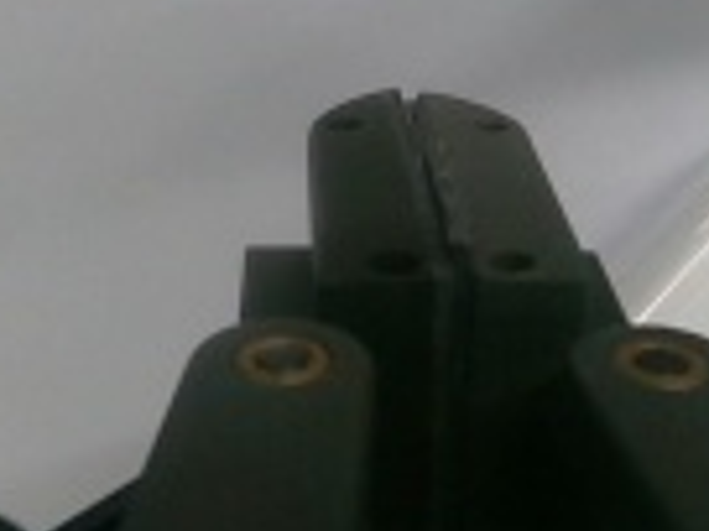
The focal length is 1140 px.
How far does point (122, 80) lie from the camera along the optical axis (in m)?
0.16

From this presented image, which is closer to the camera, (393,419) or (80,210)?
(393,419)

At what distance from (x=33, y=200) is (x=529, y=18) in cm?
8.1

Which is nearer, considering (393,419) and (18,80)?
(393,419)

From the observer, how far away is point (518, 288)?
85mm

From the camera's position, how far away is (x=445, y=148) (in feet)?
0.35

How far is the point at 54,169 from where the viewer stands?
0.16 m

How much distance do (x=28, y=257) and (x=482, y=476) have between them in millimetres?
88

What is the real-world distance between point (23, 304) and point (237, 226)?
31 millimetres

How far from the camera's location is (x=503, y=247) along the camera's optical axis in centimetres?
8.9

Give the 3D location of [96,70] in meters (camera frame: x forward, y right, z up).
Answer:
(0.163, -0.038, 0.029)

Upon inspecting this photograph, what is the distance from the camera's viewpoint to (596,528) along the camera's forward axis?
0.08 meters

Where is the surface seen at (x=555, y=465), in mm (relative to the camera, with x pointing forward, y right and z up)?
(85, 15, -15)

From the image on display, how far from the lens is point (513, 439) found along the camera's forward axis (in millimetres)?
88

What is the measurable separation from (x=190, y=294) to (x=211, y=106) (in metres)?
0.03

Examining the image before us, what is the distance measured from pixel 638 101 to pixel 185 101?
0.07m

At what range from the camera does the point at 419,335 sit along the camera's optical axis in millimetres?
86

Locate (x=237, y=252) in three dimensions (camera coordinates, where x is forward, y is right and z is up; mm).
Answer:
(161, -17, 2)

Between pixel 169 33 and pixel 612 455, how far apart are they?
0.11 meters

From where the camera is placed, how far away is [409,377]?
0.286 feet
